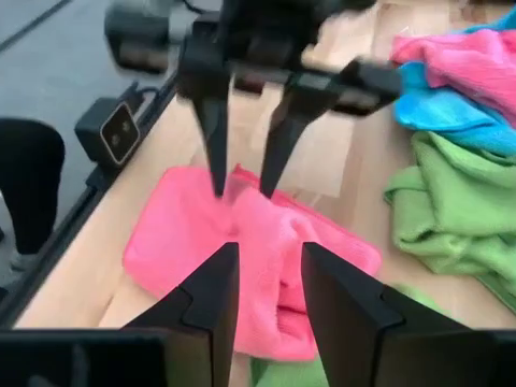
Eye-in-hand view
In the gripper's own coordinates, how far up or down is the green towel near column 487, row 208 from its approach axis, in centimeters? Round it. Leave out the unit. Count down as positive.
4
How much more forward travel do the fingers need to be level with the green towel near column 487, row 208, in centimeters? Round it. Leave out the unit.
12
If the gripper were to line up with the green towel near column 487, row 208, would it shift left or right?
right
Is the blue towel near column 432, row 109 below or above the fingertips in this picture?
above
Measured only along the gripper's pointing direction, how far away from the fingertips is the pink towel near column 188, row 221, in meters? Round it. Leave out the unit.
0.12
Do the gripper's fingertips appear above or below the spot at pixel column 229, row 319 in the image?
above
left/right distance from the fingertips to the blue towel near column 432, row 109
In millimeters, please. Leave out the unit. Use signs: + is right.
164
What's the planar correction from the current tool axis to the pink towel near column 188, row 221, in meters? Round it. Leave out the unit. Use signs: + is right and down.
(-0.05, 0.04)
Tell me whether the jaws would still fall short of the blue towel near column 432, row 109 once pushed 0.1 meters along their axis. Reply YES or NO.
YES
